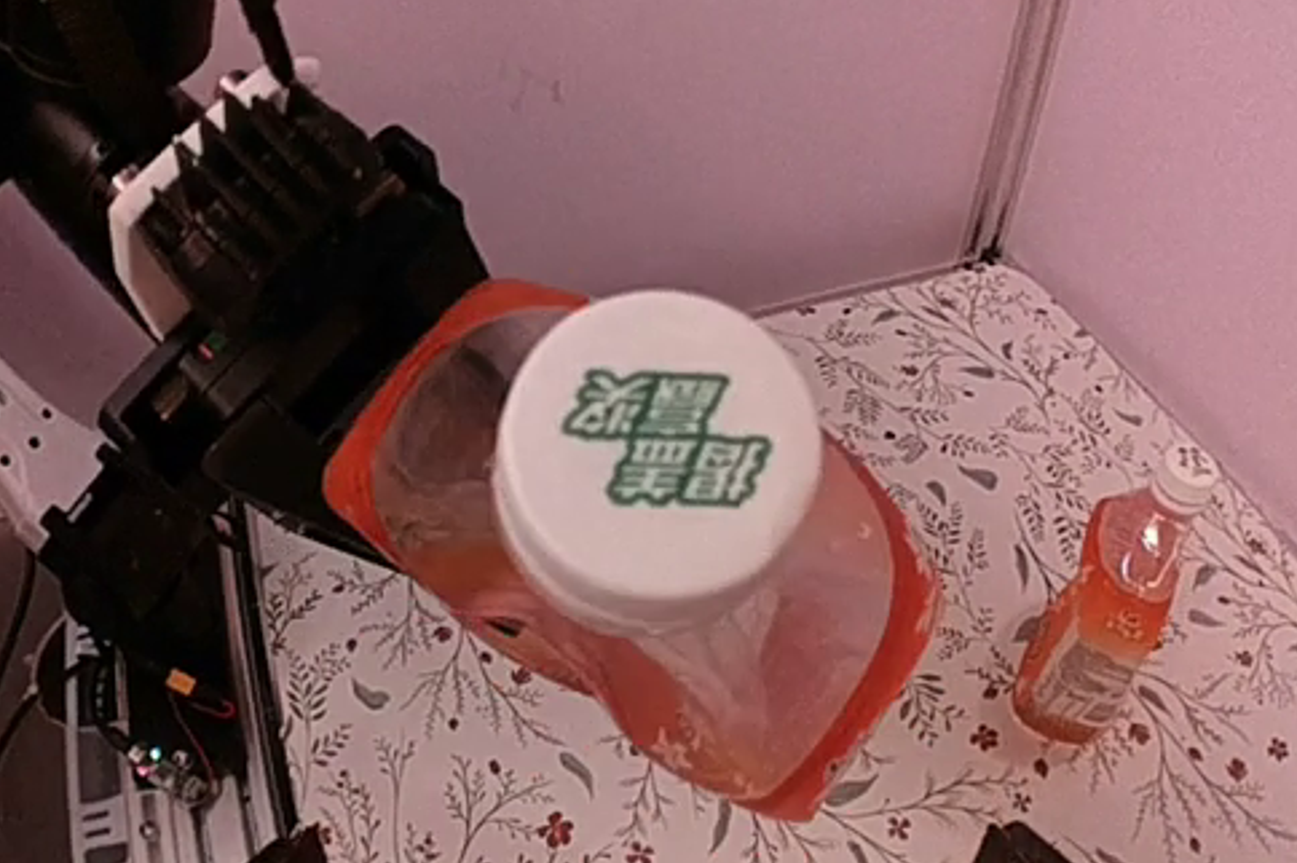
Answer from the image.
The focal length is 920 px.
- Between the white cap @ x=660, y=448 and the bottle @ x=1100, y=631, which one is actually bigger?
= bottle
- So if the bottle @ x=1100, y=631 were to go to where the white cap @ x=660, y=448 is, what's that move in the camera's left/right, up/down and forward/back? Measure in inches. No need to be exact.
= 9 to the left; 4 up; 12 back
